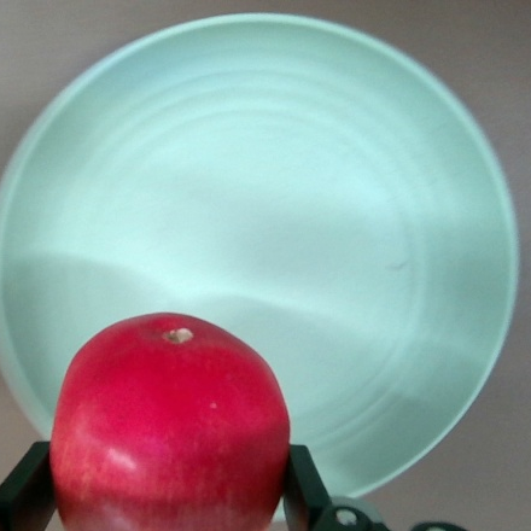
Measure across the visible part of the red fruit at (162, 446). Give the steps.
True span ≈ 6.7 cm
Edge pixels: (51, 446), (287, 446)
Span in the image = 287 - 51 = 236 px
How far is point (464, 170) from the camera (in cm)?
18.9
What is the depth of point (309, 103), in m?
0.196
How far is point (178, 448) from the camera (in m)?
0.114
